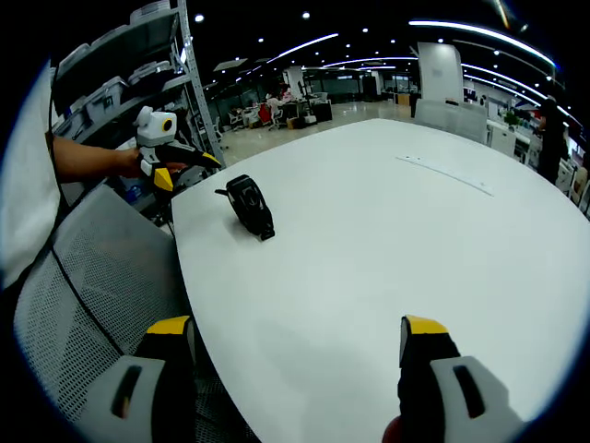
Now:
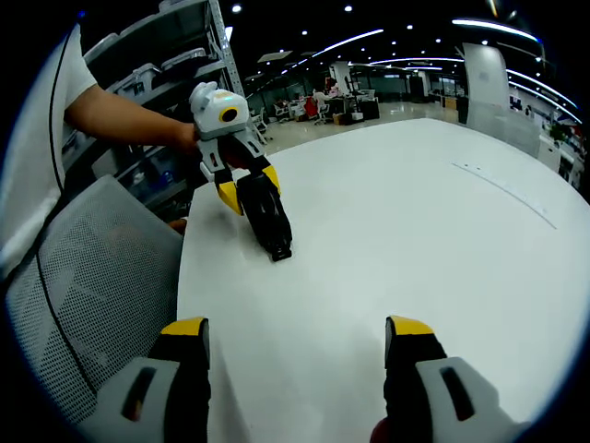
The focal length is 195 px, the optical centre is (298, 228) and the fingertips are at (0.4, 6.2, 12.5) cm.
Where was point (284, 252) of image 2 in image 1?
[270, 233]
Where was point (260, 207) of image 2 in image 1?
[250, 200]
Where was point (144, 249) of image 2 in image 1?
[143, 251]
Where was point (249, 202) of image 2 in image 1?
[239, 199]
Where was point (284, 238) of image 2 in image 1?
[268, 224]
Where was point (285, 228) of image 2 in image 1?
[268, 218]
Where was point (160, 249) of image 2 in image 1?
[157, 251]
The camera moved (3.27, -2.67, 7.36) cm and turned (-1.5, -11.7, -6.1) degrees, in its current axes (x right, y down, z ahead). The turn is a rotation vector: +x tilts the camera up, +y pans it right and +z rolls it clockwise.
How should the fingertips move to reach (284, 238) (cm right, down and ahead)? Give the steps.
Same point in image 1: (268, 224)
Lens distortion: small
Without the rotation = (268, 224) rotated by (1.5, 11.7, 6.1) degrees = (309, 218)
Parallax in x = 309 - 284 = 25 px
Pixels from centre = 309 - 298 = 11 px
Depth = (focal length * move right - pixels from centre * move ahead) / parallax = (195 * 3.27 - 11 * 7.36) / 25 = (637.65 - 80.96) / 25 = 556.69 / 25 = 22.3 cm
Right of the camera = (x - centre x) * depth / focal length = (284 - 298) * 22.3 / 195 = -1.6 cm
Down from the camera = (y - centre y) * depth / focal length = (238 - 228) * 22.3 / 195 = 1.1 cm
Offset = (right, down, depth) - fingertips = (-1.6, 1.1, 22.3) - (0.4, 6.2, 12.5) = (-2.0, -5.1, 9.8) cm
Would closing now pinch that exact spot? no
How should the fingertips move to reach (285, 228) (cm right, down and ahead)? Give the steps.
Same point in image 1: (268, 218)
Lens distortion: small
Without the rotation = (268, 218) rotated by (1.5, 11.7, 6.1) degrees = (309, 212)
Parallax in x = 309 - 285 = 24 px
Pixels from centre = 309 - 298 = 11 px
Depth = (focal length * move right - pixels from centre * move ahead) / parallax = (195 * 3.27 - 11 * 7.36) / 24 = (637.65 - 80.96) / 24 = 556.69 / 24 = 23.2 cm
Right of the camera = (x - centre x) * depth / focal length = (285 - 298) * 23.2 / 195 = -1.5 cm
Down from the camera = (y - centre y) * depth / focal length = (228 - 228) * 23.2 / 195 = 0.0 cm
Offset = (right, down, depth) - fingertips = (-1.5, 0.0, 23.2) - (0.4, 6.2, 12.5) = (-1.9, -6.2, 10.7) cm
Would closing now pinch that exact spot? no
